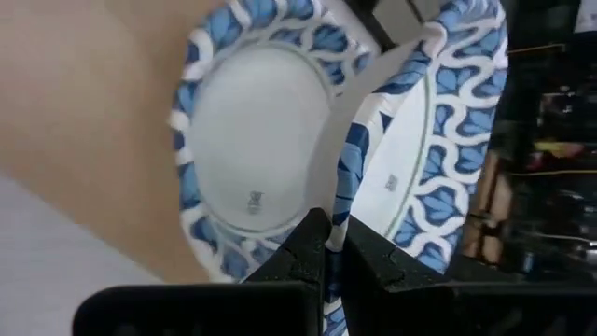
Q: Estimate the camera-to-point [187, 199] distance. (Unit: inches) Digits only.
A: 5
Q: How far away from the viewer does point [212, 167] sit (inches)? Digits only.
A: 8
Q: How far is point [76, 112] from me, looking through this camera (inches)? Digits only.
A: 6
